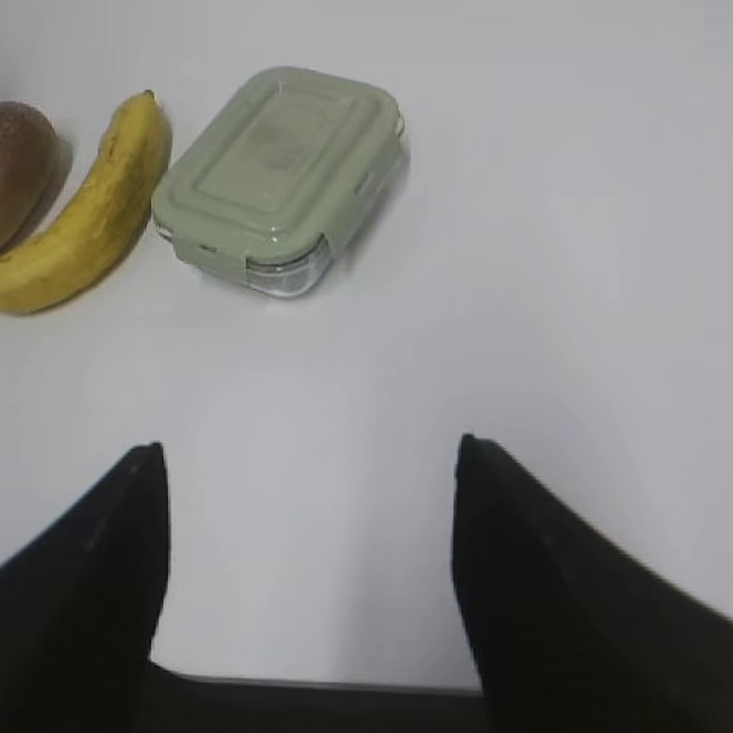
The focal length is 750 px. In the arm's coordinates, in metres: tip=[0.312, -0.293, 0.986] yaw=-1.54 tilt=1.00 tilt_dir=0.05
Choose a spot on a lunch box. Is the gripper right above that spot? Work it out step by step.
Lunch box: pixel (278, 153)
Going straight down, the gripper lands at: (318, 693)
Offset right in the image ≈ -0.016 m
Offset up in the image ≈ 0.260 m
Image right, in the arm's axes = (cos(yaw), sin(yaw)) = (cos(-1.54), sin(-1.54)) = (0.031, -1.000)
Image up, in the arm's axes = (-sin(yaw), cos(yaw)) = (1.000, 0.031)
Move = offset right × image right + offset up × image up = -0.016 × (0.031, -1.000) + 0.260 × (1.000, 0.031) = (0.260, 0.024) m
Target = tip + move = (0.312, -0.293) + (0.260, 0.024) = (0.572, -0.269) m
Distance to move = √(0.260² + 0.024²) = 0.261 m
Lined up (within 0.02 m)? 0.261 ≥ 0.02, so no
